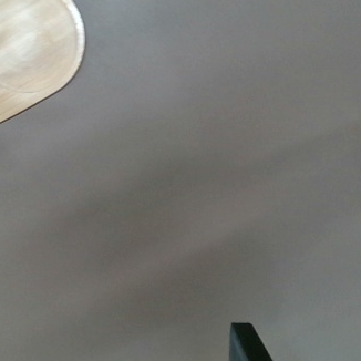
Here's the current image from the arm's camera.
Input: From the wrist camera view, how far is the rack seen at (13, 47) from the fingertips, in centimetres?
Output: 37.9cm
